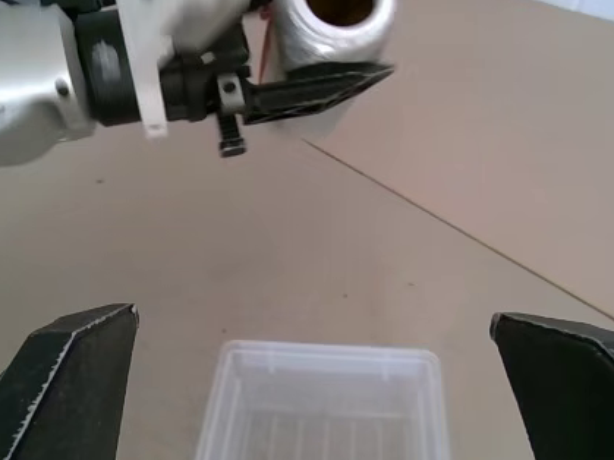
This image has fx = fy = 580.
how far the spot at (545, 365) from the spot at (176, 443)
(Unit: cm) 23 centimetres
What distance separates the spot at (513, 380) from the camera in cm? 10 centimetres
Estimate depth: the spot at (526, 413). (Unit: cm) 9 centimetres
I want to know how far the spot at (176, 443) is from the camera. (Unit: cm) 28 centimetres
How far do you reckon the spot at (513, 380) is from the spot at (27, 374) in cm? 8 centimetres
